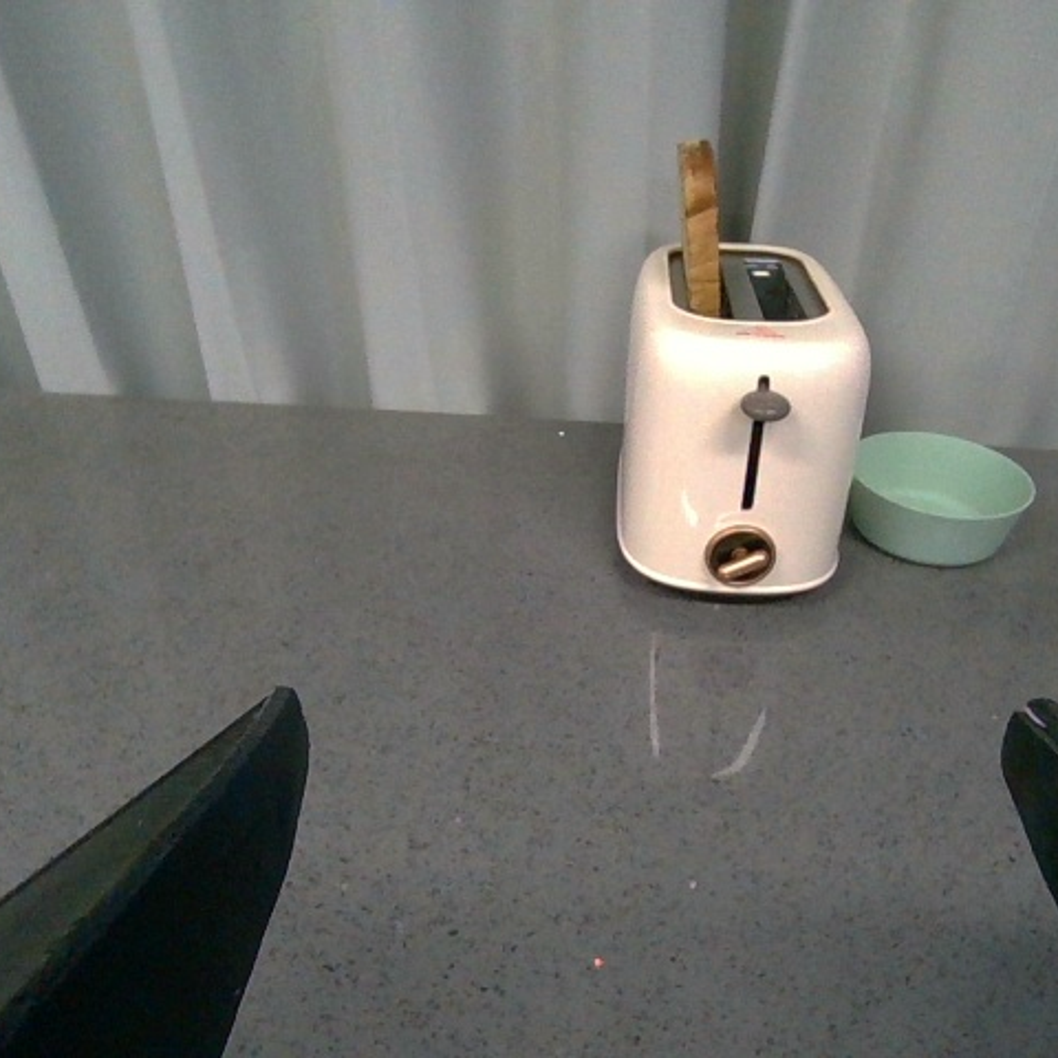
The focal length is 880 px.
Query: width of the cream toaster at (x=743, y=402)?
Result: 0.125 meters
